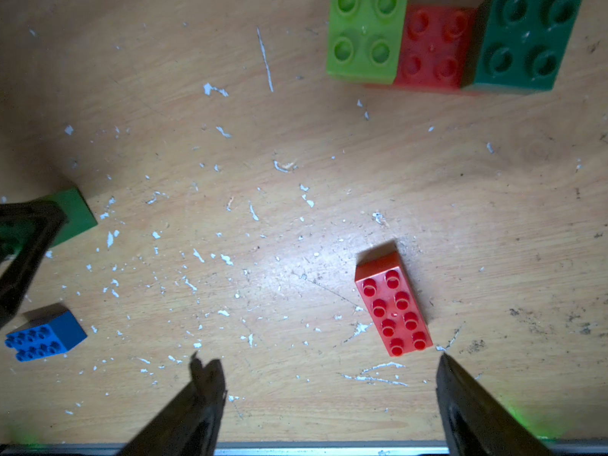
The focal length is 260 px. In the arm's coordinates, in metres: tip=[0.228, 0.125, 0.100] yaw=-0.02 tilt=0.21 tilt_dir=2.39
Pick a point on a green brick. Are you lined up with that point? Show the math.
Green brick: at (366, 22)
Where the gripper would land: (347, 258)
Error right in the image: about 0.008 m
Error up in the image: about 0.119 m
Image right, in the arm's axes = (cos(yaw), sin(yaw)) = (cos(-0.02), sin(-0.02)) = (1.000, -0.020)
Image up, in the arm's axes = (-sin(yaw), cos(yaw)) = (0.020, 1.000)
Move = error right * image right + error up * image up = 0.008 * (1.000, -0.020) + 0.119 * (0.020, 1.000) = (0.010, 0.119) m
Goal = tip + move = (0.228, 0.125) + (0.010, 0.119) = (0.238, 0.244) m
Length of the move = sqrt(0.010^2 + 0.119^2) = 0.119 m
Lined up (within 0.02 m)? 0.119 >= 0.02, so no
